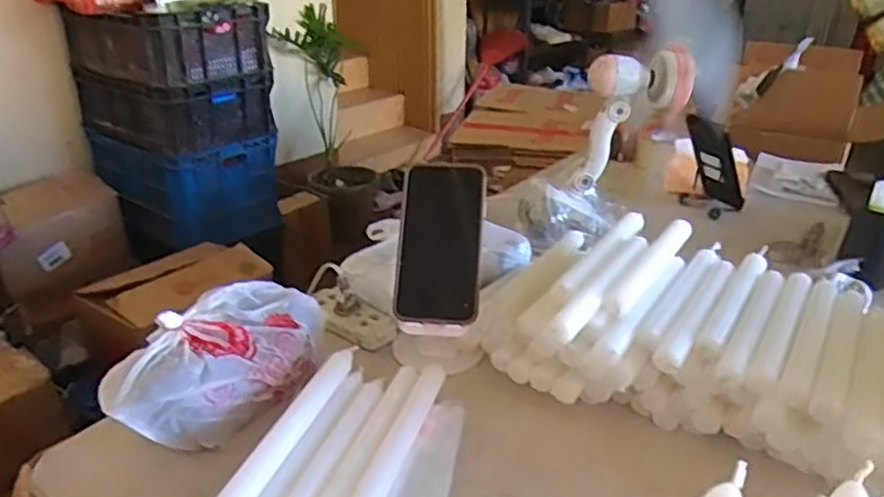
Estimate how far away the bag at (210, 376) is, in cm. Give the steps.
Opposite edges: (125, 426), (308, 295)
Real size parallel to the image plane ≈ 20.1 cm
Apparent size = √((308 − 125)² + (426 − 295)²) = 225 px
Focal length ≈ 680 px
Depth = focal length × real size ÷ apparent size = 680 × 20.1 ÷ 225 = 60.7 cm
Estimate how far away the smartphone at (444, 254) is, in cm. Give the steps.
Opposite edges: (444, 163), (434, 324)
Real size parallel to the image plane ≈ 15.5 cm
Apparent size = √((444 − 434)² + (324 − 163)²) = 161 px
Depth = focal length × real size ÷ apparent size = 680 × 15.5 ÷ 161 = 65.5 cm
